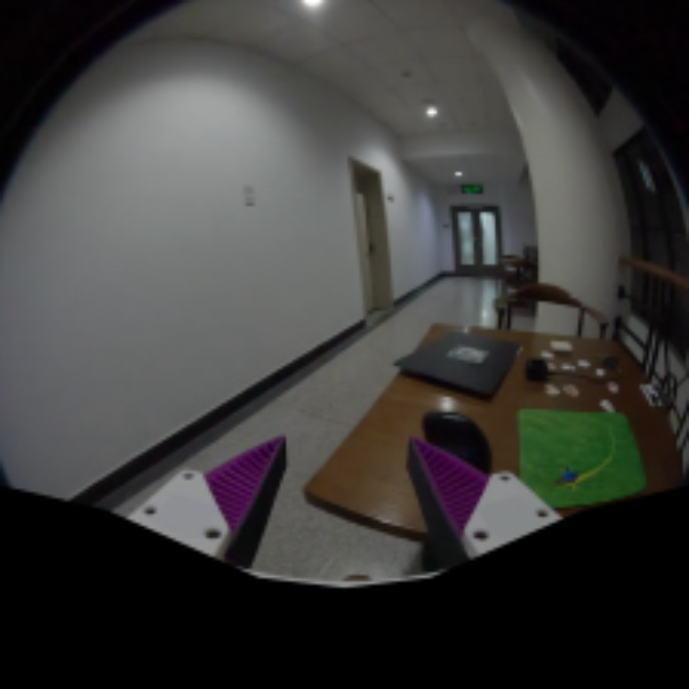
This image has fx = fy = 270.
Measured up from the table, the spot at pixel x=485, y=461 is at 0.030 meters.
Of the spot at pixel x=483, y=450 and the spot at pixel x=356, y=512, the spot at pixel x=356, y=512 is lower.
